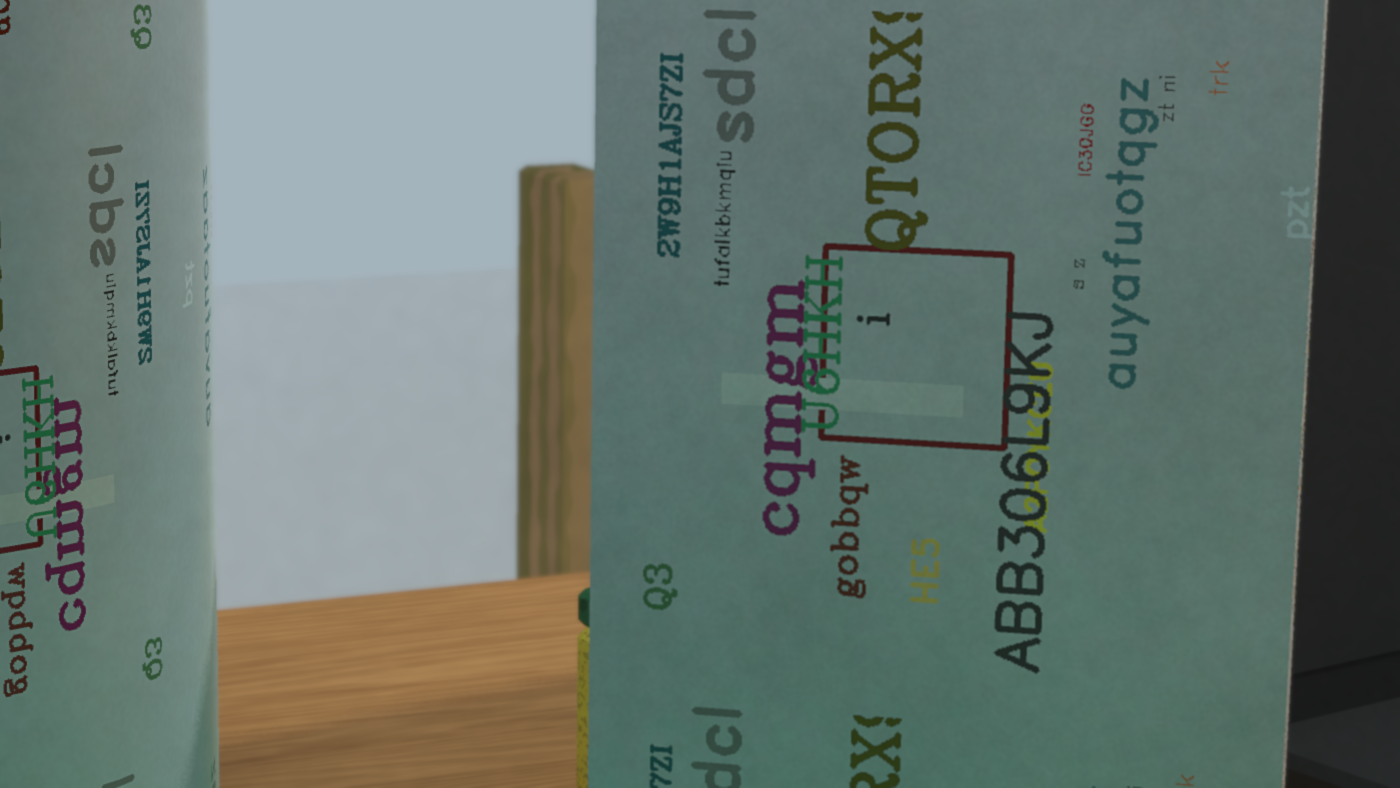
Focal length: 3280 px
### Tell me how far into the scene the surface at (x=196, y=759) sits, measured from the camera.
15.3 inches

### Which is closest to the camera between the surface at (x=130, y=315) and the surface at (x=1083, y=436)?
The surface at (x=130, y=315)

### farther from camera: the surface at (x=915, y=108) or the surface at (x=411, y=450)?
The surface at (x=411, y=450)

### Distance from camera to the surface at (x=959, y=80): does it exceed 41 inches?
No

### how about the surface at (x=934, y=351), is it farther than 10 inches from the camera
Yes

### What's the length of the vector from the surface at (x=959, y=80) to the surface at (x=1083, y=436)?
2.0 inches

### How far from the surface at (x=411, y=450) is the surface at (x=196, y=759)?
139.7 inches

